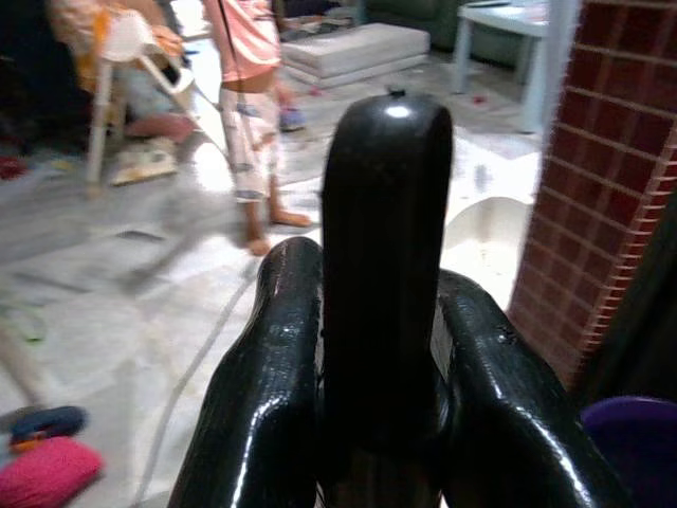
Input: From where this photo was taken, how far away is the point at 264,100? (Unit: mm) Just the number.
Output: 1222
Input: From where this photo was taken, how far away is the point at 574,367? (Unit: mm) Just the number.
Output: 724
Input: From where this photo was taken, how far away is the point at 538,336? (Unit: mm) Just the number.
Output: 780
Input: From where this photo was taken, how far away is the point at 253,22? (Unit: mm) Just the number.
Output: 1104
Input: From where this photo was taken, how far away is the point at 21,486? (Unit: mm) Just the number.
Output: 825
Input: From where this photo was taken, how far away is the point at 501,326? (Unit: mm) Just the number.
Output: 68
